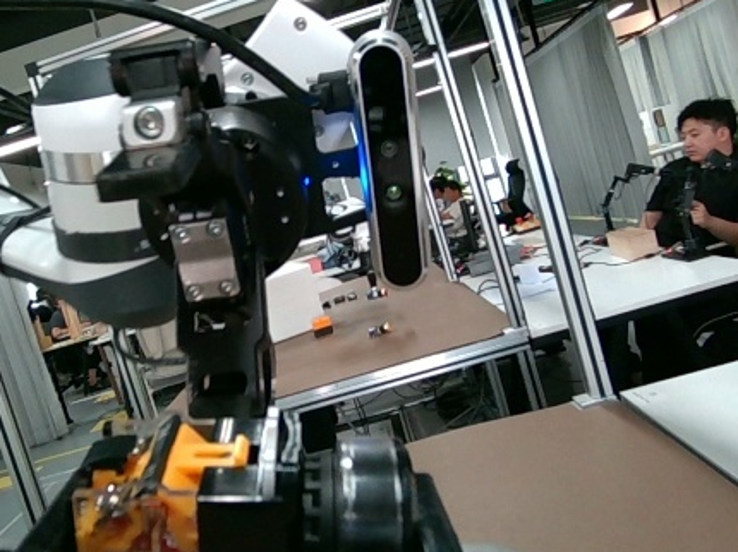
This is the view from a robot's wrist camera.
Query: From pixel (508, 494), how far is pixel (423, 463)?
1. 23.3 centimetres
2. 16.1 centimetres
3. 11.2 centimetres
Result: 1.
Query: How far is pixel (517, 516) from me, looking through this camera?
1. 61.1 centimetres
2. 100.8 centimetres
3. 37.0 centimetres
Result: 2.
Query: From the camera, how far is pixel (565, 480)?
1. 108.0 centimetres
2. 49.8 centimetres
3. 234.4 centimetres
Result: 1.
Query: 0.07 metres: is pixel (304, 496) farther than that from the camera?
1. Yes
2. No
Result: 1.
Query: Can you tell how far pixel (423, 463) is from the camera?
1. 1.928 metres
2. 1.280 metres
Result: 2.
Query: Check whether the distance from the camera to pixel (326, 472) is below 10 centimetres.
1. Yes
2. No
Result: 2.
